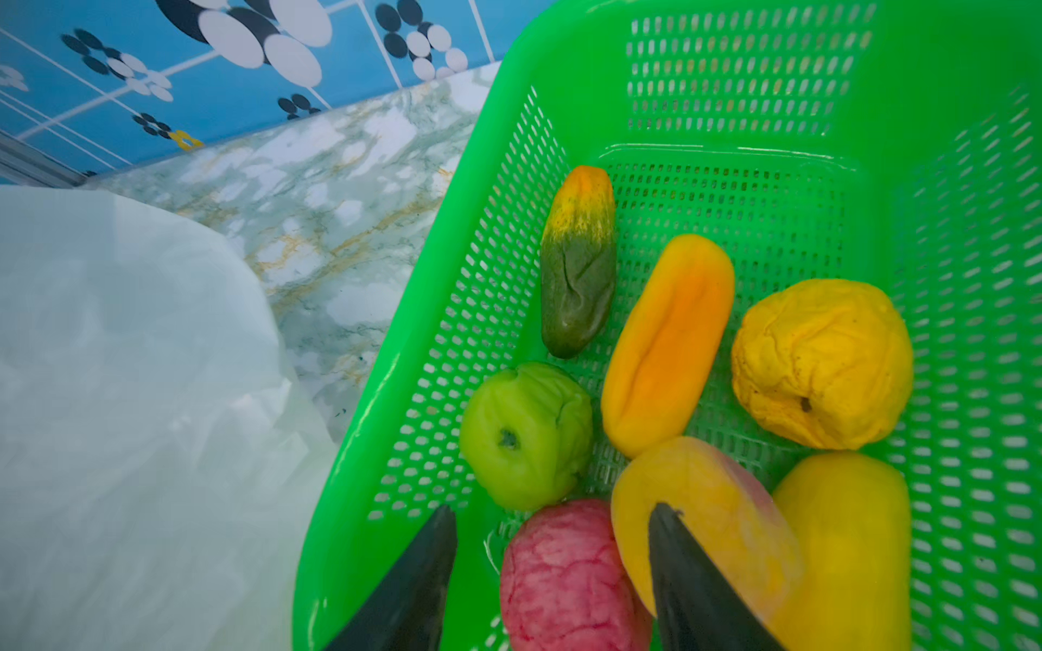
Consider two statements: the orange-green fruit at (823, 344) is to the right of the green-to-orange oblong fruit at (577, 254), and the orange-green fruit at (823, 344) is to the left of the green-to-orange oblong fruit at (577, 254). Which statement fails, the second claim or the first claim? the second claim
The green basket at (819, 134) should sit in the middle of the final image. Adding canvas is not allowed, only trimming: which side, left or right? left
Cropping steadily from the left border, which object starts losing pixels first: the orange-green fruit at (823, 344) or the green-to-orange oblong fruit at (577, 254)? the green-to-orange oblong fruit
